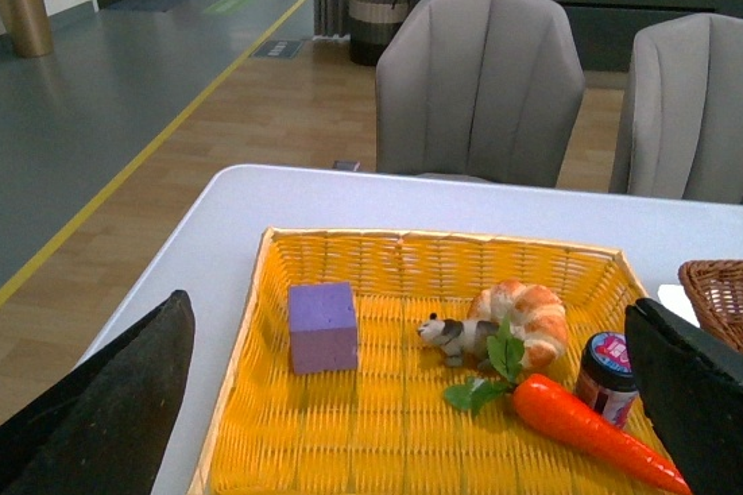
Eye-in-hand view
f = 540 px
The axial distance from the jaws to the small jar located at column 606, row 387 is 20.6 cm.
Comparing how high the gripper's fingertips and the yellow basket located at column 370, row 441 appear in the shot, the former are higher.
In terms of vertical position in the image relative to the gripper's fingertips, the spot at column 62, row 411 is further down.
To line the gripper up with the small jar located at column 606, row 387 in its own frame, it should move 18.5 cm to the right and 26.2 cm down.
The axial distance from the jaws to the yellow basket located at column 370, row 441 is 20.2 cm.
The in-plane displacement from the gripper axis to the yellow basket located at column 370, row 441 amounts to 0.4 cm to the right and 32.0 cm down.
